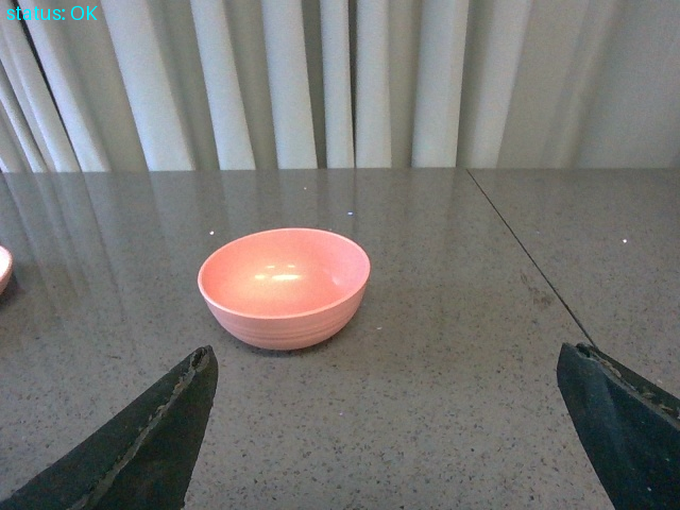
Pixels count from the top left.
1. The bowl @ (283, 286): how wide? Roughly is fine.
5 inches
